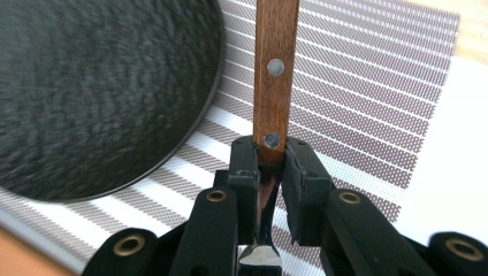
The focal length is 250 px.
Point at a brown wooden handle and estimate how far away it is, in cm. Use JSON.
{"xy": [276, 15], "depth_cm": 7.2}
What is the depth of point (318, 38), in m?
0.194
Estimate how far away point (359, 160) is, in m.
0.168
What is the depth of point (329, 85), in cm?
18.4
